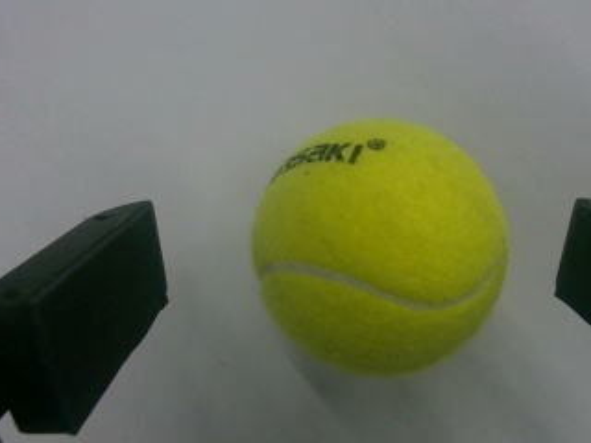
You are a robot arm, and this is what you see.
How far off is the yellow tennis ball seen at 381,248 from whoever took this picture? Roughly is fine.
79 millimetres

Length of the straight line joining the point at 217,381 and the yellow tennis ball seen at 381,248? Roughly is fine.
88 millimetres

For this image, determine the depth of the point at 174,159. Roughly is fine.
156 millimetres

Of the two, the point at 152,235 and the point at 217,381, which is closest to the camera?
the point at 152,235

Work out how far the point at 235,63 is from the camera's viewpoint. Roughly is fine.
162 millimetres

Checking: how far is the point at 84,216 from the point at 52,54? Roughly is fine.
70 millimetres

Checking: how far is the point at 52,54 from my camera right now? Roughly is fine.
169 millimetres

